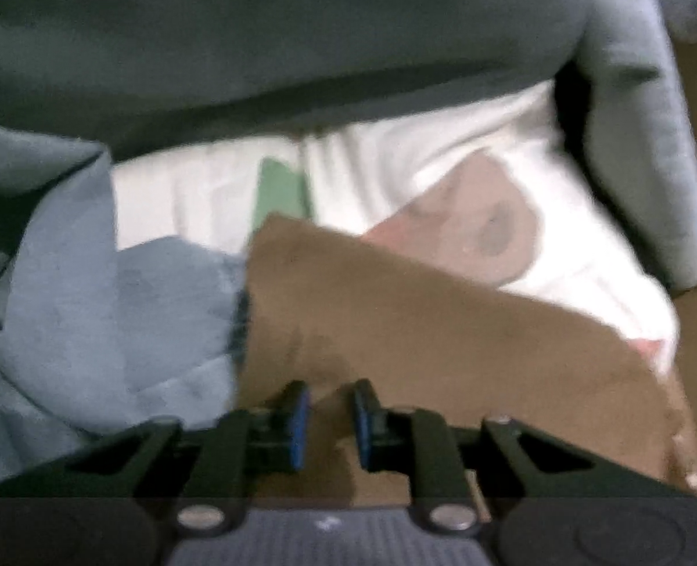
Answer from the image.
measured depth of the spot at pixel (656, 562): 40 millimetres.
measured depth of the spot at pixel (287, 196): 215 millimetres.
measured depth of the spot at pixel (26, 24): 103 millimetres.
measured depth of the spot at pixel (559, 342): 206 millimetres.
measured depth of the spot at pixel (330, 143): 234 millimetres.
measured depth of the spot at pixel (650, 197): 253 millimetres.
